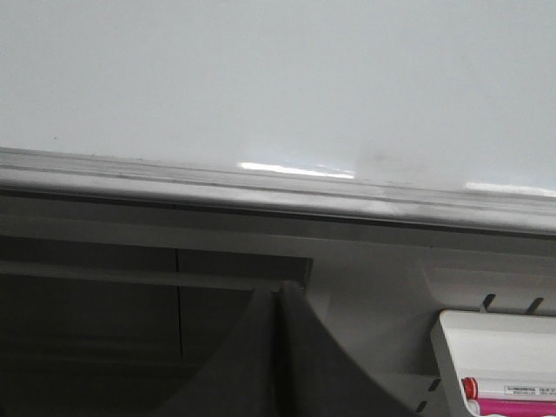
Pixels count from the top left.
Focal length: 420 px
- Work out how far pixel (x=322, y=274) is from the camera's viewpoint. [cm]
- 31.8 centimetres
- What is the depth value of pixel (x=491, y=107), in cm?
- 23.8 centimetres
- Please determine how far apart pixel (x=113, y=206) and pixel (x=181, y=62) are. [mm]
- 86 millimetres
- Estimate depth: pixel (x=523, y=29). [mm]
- 236 millimetres
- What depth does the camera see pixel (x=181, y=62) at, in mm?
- 228 millimetres
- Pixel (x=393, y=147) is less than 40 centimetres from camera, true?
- Yes
